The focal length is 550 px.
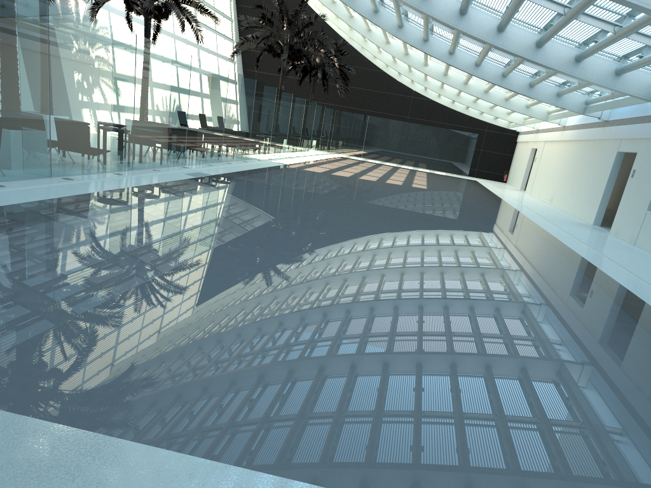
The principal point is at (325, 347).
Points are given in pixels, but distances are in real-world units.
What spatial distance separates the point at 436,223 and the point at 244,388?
9.75 meters

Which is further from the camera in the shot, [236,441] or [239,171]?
[239,171]

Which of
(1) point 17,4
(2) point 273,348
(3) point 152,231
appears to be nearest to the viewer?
(2) point 273,348

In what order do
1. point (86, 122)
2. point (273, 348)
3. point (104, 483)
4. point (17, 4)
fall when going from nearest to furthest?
point (104, 483) → point (273, 348) → point (17, 4) → point (86, 122)

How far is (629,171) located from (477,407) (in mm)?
28793

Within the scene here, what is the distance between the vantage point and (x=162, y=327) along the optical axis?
165 inches

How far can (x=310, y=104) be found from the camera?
92.5 feet

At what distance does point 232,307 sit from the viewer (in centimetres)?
485

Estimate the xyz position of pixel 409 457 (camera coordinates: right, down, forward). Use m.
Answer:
(0.46, 0.60, 3.02)

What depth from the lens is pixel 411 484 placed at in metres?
2.79

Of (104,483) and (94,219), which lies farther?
(94,219)

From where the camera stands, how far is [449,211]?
15.2 m

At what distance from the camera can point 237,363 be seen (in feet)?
12.4

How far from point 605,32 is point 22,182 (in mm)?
11419

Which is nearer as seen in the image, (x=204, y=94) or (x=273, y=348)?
(x=273, y=348)

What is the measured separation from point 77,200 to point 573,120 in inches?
842

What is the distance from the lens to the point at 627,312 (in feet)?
23.5

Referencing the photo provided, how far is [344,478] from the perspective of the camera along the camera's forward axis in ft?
9.00

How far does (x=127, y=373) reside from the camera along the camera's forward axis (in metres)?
3.40

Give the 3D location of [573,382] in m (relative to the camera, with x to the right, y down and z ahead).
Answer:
(2.00, 0.29, 4.48)

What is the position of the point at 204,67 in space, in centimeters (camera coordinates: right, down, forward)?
(-320, -741, 1466)

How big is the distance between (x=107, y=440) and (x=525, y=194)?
28.6 meters

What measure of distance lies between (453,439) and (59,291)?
3353 mm
